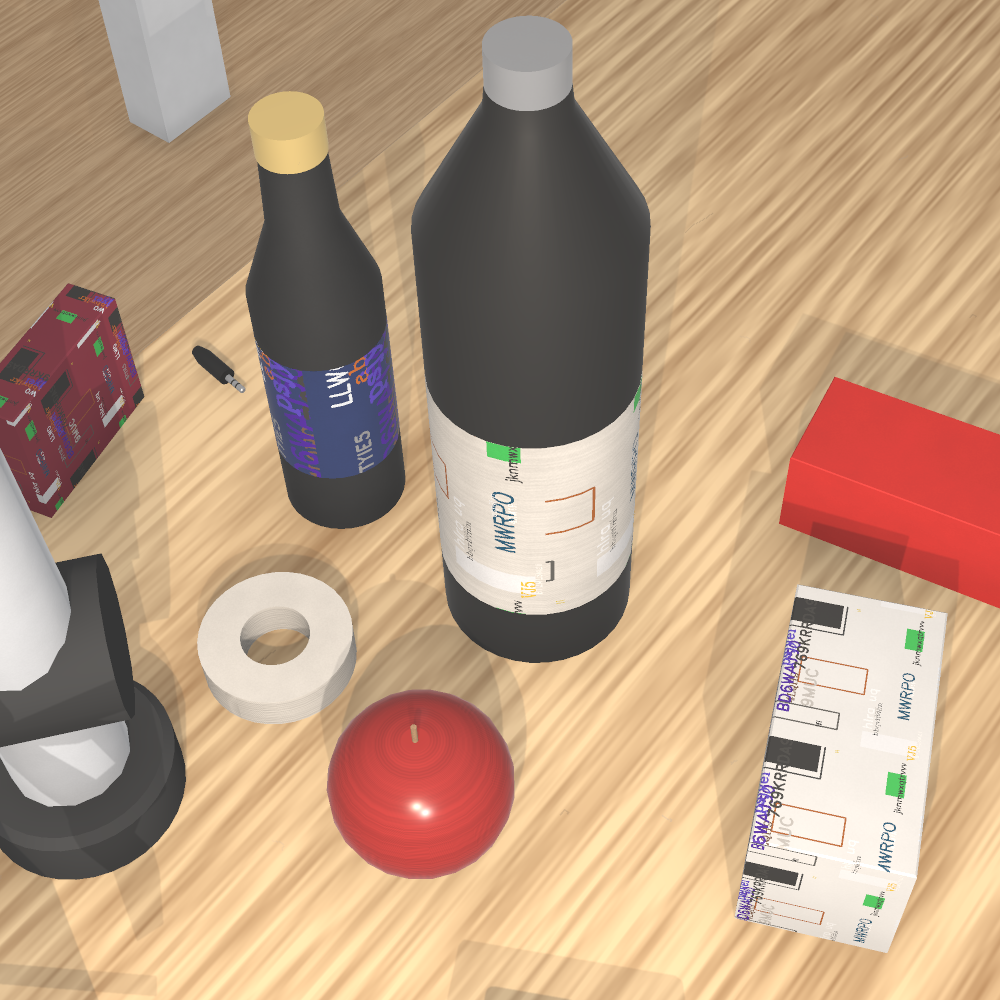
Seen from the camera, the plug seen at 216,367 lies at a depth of 87 cm.
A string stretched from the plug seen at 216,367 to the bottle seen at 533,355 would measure 32 cm.
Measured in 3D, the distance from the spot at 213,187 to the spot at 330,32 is 36 cm.
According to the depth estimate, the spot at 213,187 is 223 cm from the camera.
